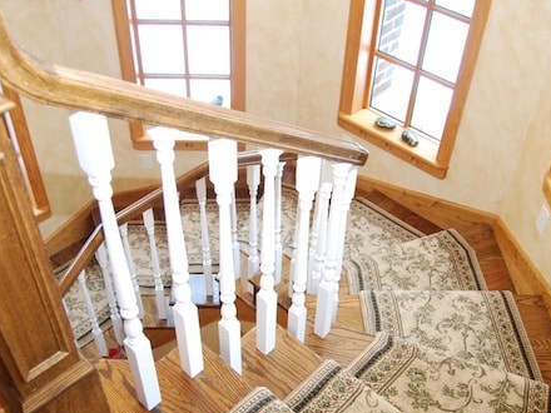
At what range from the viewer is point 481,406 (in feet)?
6.82

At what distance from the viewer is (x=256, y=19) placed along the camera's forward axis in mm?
4171

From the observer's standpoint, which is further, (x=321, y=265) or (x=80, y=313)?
(x=80, y=313)

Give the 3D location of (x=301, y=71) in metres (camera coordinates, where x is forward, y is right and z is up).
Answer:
(4.44, 0.20, 1.04)

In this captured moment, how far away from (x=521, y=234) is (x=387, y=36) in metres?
1.63

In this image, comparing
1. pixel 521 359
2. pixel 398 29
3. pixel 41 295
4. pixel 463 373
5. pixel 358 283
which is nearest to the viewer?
pixel 41 295

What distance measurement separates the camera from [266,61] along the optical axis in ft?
14.3

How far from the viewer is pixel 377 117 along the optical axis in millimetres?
4221

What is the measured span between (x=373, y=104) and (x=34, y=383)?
360 cm

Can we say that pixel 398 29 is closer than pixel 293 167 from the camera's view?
Yes

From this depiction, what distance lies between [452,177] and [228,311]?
2.60 metres

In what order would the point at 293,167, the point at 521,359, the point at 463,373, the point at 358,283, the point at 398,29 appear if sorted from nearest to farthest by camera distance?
1. the point at 463,373
2. the point at 521,359
3. the point at 358,283
4. the point at 398,29
5. the point at 293,167

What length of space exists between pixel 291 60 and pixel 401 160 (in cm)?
115

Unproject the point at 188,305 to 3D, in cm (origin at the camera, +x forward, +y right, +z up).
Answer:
(145, -22, -25)

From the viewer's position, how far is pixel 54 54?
12.9 ft

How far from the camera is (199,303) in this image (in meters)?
3.69

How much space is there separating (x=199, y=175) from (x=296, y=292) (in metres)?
0.84

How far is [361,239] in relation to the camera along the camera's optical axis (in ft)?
12.7

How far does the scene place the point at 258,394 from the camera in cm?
152

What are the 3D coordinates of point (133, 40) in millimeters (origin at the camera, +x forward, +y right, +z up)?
(4162, -1023, 1194)

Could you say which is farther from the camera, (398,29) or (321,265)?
(398,29)

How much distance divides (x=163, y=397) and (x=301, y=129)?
0.79m

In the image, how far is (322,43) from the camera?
4.18 metres
